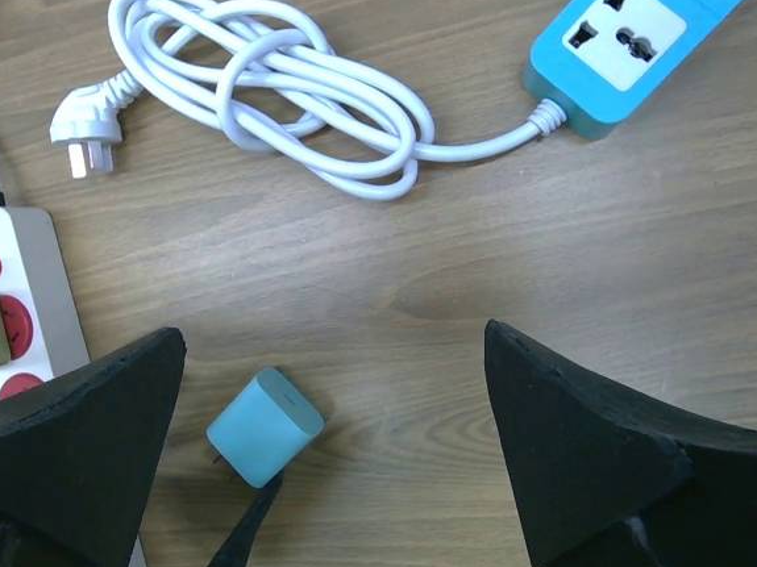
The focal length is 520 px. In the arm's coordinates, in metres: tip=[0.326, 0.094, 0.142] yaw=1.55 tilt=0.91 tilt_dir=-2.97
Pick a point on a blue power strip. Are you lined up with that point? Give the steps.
Blue power strip: at (653, 3)
Spot straight below the gripper: (398, 309)
Gap right in the picture: about 0.109 m
Gap up in the picture: about 0.122 m
Picture right, in the arm's axes = (cos(yaw), sin(yaw)) = (cos(1.55), sin(1.55)) = (0.021, 1.000)
Picture up, in the arm's axes = (-sin(yaw), cos(yaw)) = (-1.000, 0.021)
Move = gap right * picture right + gap up * picture up = 0.109 * (0.021, 1.000) + 0.122 * (-1.000, 0.021) = (-0.120, 0.112) m
Goal = tip + move = (0.326, 0.094) + (-0.120, 0.112) = (0.206, 0.206) m
Length of the move = sqrt((-0.120)^2 + 0.112^2) = 0.164 m
Lined up (within 0.02 m)? 0.164 >= 0.02, so no
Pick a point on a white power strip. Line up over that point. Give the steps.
White power strip: at (7, 251)
Spot straight below the gripper: (398, 309)
Gap right in the picture: about -0.210 m
Gap up in the picture: about 0.034 m
Picture right, in the arm's axes = (cos(yaw), sin(yaw)) = (cos(1.55), sin(1.55)) = (0.021, 1.000)
Picture up, in the arm's axes = (-sin(yaw), cos(yaw)) = (-1.000, 0.021)
Move = gap right * picture right + gap up * picture up = -0.210 * (0.021, 1.000) + 0.034 * (-1.000, 0.021) = (-0.038, -0.209) m
Goal = tip + move = (0.326, 0.094) + (-0.038, -0.209) = (0.288, -0.115) m
Length of the move = sqrt((-0.038)^2 + (-0.209)^2) = 0.212 m
Lined up to begin with (within 0.02 m)? 0.212 >= 0.02, so no
